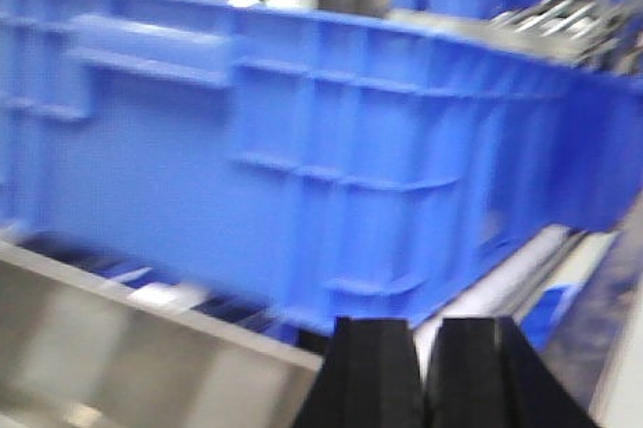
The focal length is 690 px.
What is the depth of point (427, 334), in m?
0.412
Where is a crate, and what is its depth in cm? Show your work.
Location: (320, 165)
Edges: (228, 292), (279, 11)
Size in pixels = √((279 - 228)² + (292 - 11)²) = 286 px
Real size ≈ 16.9 cm
Depth = focal length · real size / size in pixels = 690 · 16.9 / 286 = 40.8 cm
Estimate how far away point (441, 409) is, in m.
0.089
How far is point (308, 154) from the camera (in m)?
0.375
